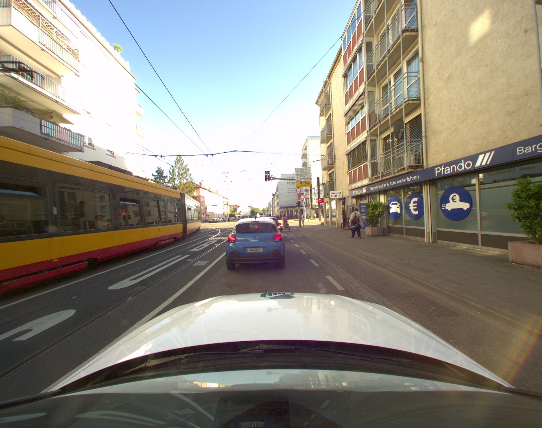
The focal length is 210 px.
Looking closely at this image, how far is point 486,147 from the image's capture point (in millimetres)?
5955

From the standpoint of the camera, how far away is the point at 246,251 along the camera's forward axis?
18.5 ft

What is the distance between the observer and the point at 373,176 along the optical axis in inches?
453

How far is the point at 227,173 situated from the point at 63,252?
1407cm

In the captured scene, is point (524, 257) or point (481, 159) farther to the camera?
point (481, 159)

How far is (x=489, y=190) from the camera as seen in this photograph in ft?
19.9

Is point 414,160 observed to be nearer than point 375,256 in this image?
No

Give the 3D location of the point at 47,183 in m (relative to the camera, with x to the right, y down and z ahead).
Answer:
(-5.27, -0.72, 4.98)

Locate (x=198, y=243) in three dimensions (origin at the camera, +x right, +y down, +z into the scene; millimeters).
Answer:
(-4327, 1736, 12532)

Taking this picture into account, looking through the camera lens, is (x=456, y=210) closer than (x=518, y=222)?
No

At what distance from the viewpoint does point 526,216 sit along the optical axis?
14.6 ft

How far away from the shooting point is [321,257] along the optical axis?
7.44 meters

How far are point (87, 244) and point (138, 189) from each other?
3.32 metres

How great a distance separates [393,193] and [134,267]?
12321mm

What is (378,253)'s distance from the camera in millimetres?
7026

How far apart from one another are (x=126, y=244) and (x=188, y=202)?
7.70 meters

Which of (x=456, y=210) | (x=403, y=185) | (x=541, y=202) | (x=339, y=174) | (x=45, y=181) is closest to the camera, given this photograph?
(x=541, y=202)

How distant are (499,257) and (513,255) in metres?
0.74

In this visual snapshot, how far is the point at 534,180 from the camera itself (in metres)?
4.92

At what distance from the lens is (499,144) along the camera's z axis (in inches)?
221

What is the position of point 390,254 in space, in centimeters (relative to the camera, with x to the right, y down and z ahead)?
(390, 130, 667)

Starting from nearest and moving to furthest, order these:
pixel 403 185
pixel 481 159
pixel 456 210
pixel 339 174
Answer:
pixel 481 159 < pixel 456 210 < pixel 403 185 < pixel 339 174

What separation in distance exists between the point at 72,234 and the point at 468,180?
14.8m
